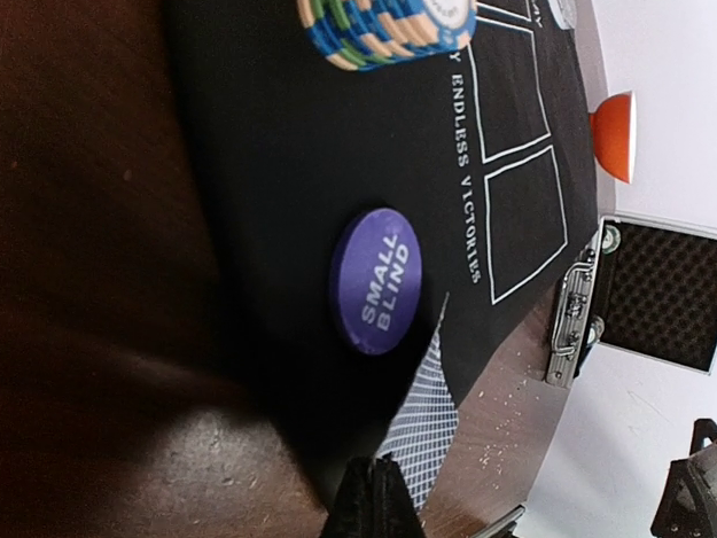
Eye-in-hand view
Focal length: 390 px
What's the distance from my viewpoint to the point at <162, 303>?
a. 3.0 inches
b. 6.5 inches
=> a.
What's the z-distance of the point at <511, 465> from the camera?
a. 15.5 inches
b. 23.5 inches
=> a.
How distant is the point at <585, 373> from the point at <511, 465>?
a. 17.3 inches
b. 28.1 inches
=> a.
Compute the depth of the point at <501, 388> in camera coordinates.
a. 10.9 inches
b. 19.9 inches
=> a.
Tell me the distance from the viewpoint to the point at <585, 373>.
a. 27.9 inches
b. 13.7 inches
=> a.
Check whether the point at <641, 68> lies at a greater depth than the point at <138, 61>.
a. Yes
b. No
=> a.
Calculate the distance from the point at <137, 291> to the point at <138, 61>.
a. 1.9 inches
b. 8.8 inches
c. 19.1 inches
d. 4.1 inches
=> a.
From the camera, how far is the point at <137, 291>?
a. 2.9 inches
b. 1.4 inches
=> a.
